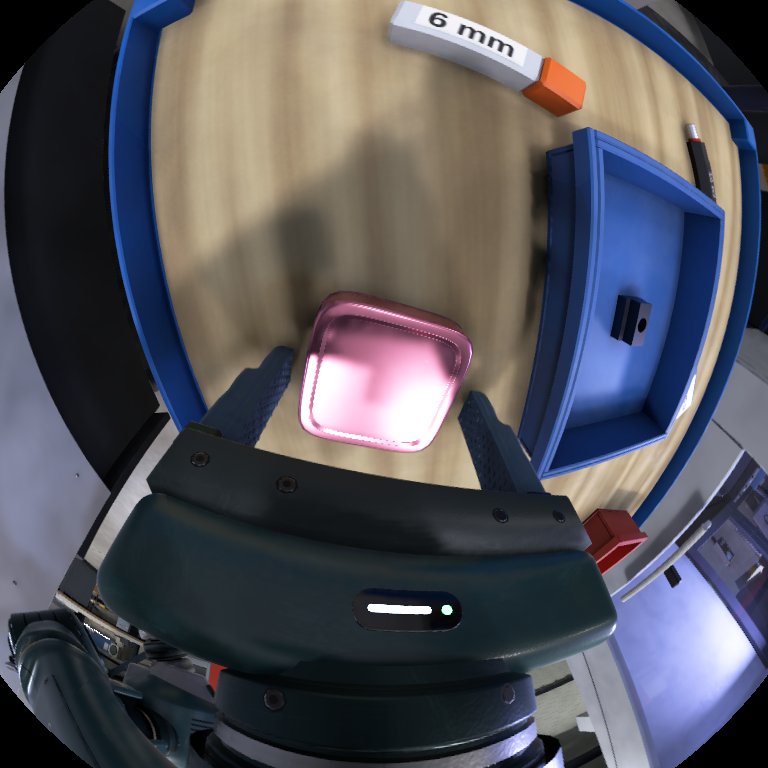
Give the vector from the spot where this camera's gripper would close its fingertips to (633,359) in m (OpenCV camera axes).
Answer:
(0.186, -0.019, 0.005)

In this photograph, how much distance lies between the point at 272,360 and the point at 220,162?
101 millimetres

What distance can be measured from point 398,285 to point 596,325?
125mm

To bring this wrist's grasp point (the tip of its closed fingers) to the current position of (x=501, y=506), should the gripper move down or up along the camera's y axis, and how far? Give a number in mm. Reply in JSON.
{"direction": "down", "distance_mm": 30}

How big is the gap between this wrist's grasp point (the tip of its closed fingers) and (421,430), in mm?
33

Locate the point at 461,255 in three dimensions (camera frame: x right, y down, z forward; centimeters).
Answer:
(3.7, -6.1, 12.5)

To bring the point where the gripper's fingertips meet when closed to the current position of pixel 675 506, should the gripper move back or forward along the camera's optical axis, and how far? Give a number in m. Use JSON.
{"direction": "forward", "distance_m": 0.253}

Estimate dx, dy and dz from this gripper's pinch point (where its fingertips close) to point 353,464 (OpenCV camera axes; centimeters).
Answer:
(-1.8, 5.2, 3.3)

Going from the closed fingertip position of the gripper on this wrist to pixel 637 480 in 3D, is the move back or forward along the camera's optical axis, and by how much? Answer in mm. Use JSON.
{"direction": "forward", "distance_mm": 104}

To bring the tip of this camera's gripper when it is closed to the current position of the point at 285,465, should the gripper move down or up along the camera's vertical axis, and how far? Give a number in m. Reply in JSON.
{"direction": "down", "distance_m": 0.018}

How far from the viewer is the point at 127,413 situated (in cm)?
68.0

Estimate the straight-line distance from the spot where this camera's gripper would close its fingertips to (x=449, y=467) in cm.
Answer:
8.6

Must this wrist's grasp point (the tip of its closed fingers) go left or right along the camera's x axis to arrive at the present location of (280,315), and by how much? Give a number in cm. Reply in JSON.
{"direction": "left", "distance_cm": 4.9}

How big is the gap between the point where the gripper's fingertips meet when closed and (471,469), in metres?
0.101

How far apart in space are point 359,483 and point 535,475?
76mm

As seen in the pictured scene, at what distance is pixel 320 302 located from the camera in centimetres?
13.2

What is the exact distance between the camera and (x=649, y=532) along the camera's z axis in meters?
0.478

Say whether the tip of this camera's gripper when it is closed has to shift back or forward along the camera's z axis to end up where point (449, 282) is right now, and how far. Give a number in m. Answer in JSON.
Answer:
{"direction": "back", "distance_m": 0.021}

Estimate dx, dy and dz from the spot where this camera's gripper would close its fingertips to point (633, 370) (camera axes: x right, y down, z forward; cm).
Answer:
(19.1, -1.1, 1.0)

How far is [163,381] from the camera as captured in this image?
12.1cm
